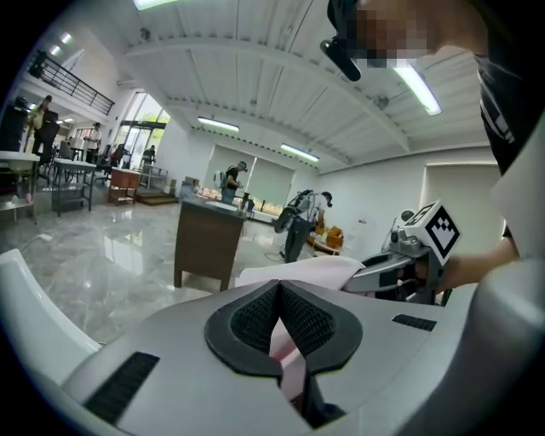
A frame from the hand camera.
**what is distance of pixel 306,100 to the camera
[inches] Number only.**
74.0

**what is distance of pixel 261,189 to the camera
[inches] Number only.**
196.1

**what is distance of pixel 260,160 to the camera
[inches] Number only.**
188.0

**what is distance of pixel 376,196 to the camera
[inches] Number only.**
102.0

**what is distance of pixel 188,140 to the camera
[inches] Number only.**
158.2

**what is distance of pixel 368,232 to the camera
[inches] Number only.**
102.7

